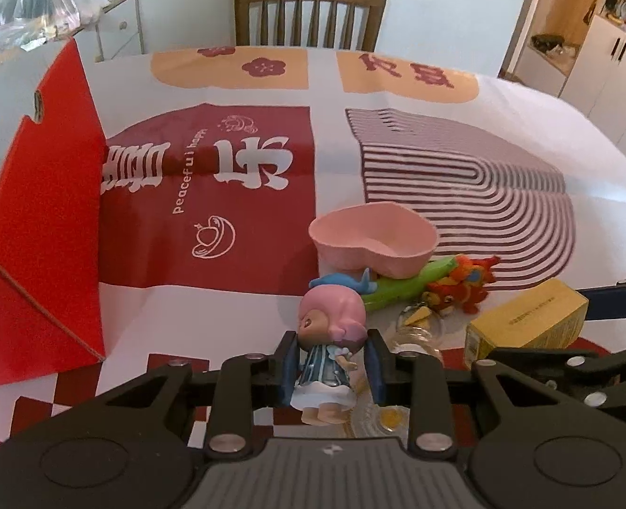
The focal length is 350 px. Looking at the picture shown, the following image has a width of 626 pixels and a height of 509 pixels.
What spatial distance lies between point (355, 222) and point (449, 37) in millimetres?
1121

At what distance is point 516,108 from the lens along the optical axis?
0.40 meters

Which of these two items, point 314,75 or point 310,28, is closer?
point 314,75

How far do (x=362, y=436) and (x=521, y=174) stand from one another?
10.66 inches

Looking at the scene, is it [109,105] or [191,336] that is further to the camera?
[109,105]

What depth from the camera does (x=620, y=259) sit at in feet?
0.80

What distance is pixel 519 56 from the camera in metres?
2.19

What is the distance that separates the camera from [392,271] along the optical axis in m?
0.19

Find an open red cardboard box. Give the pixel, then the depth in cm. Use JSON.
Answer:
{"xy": [37, 242], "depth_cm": 11.8}

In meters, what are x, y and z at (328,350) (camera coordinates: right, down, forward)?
(0.006, 0.039, 0.138)

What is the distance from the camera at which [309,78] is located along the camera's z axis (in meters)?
0.38

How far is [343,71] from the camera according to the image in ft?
1.28

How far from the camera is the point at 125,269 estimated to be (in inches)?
7.72

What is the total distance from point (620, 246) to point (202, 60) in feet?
1.72

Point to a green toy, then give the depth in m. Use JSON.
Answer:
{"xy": [401, 284], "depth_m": 0.193}

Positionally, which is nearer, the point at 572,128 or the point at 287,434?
the point at 287,434

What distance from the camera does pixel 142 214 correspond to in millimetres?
223

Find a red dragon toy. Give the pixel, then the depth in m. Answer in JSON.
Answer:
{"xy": [459, 282], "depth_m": 0.194}

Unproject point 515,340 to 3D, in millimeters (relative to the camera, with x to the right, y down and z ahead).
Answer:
(93, 40, 140)

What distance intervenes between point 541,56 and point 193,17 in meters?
2.48

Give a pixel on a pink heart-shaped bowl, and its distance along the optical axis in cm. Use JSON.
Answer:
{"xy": [373, 242], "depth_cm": 20.4}
